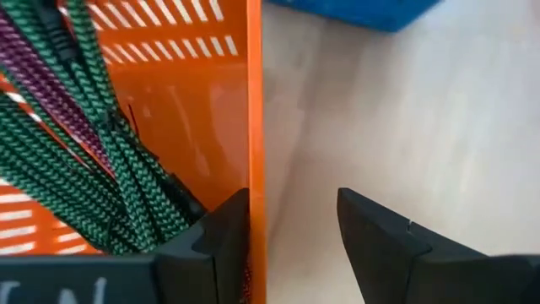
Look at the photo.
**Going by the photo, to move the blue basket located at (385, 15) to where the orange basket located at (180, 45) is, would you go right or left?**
Left

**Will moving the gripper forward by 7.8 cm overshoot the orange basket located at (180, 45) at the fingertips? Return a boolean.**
True

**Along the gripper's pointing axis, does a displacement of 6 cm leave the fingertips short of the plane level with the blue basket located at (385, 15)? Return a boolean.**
False

